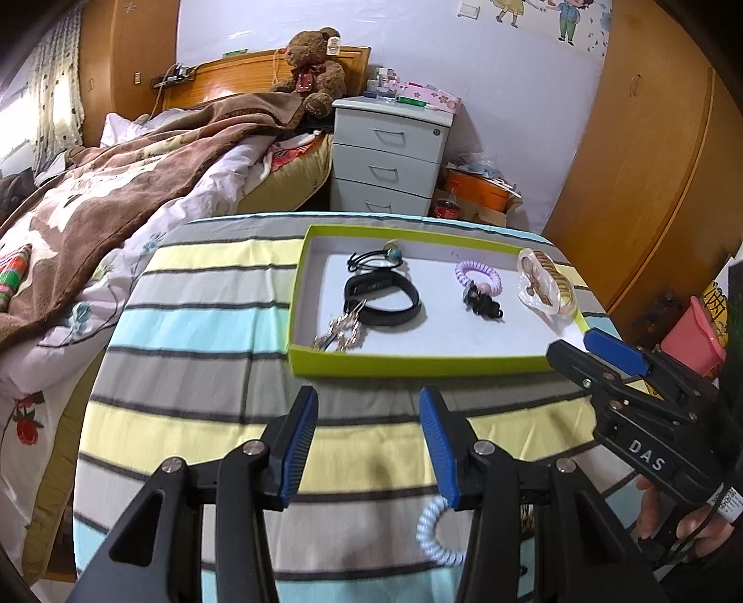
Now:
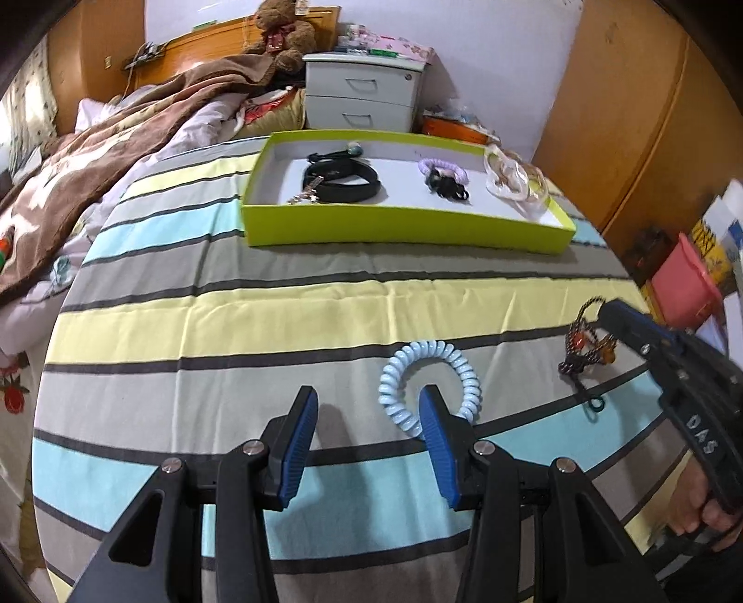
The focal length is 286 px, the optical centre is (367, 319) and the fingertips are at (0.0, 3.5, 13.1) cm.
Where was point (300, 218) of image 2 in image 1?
[346, 361]
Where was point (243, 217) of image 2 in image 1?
[289, 350]
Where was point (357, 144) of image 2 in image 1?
[397, 251]
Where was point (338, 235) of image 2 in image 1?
[380, 372]
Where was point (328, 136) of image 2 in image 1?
[367, 233]
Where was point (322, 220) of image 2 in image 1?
[368, 364]
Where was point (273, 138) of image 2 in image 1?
[310, 231]
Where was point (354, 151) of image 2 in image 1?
[394, 261]
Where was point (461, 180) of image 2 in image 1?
[496, 290]
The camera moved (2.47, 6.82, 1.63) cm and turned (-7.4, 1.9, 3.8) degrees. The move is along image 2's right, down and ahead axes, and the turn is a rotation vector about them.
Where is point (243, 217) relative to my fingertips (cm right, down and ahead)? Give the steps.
In image 1: (289, 350)
Lens distortion: too large to triangulate
Depth by eye ≈ 16.2 cm
Right of the camera ≈ -7.9 cm
Down from the camera ≈ -6.5 cm
Offset = (right, down, depth) - fingertips = (-7.9, -6.5, 16.2) - (0.0, 3.5, 13.1) = (-7.9, -10.0, 3.1) cm
Between the fingers? no
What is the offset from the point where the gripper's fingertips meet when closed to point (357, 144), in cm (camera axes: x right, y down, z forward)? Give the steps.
In image 1: (397, 251)
Lens distortion: too large to triangulate
Depth by eye ≈ 24.8 cm
Right of the camera ≈ -0.9 cm
Down from the camera ≈ -17.5 cm
Offset = (right, down, depth) - fingertips = (-0.9, -17.5, 24.8) - (0.0, 3.5, 13.1) = (-0.9, -21.0, 11.7) cm
Between the fingers? no
